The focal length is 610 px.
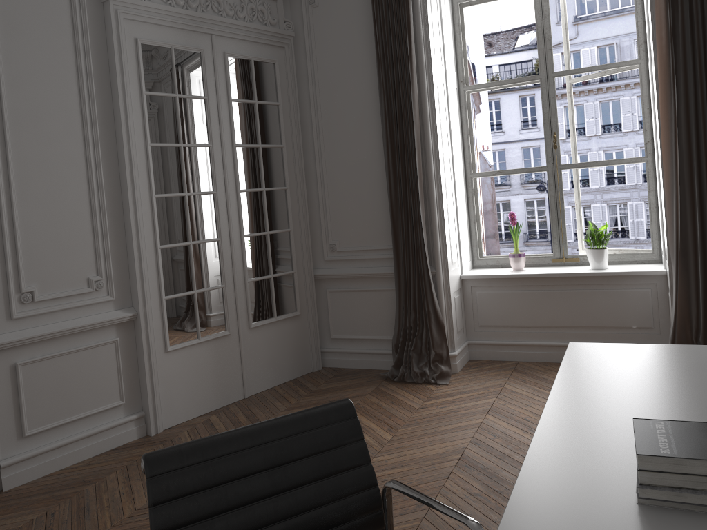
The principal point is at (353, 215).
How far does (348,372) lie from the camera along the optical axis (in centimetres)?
486

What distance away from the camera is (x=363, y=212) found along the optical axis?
16.0ft

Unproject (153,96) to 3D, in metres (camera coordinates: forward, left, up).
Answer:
(3.98, 1.30, 0.77)

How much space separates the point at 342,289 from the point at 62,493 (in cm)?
246

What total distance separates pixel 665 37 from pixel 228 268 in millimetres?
3267

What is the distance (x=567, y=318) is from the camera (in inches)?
181

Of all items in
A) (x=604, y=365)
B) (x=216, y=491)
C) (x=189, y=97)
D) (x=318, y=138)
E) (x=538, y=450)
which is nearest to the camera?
(x=216, y=491)

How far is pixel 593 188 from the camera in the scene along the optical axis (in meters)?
7.47

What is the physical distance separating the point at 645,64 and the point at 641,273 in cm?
156

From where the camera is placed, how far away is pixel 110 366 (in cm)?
371

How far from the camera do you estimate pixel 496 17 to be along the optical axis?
7746 mm

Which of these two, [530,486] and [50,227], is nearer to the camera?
[530,486]

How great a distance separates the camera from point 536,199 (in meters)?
7.71

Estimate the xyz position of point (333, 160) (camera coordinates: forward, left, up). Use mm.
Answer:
(4957, 165, 447)

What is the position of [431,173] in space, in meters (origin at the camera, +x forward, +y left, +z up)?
(4.57, -0.58, 0.31)

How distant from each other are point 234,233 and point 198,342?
2.65ft

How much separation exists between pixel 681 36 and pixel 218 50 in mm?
3055

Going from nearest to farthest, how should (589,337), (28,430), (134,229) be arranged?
(28,430), (134,229), (589,337)

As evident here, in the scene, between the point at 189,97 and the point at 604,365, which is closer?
the point at 604,365

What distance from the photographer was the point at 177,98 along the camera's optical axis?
4.10m

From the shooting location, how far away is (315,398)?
429 centimetres

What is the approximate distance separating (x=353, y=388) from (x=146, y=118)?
2364 millimetres
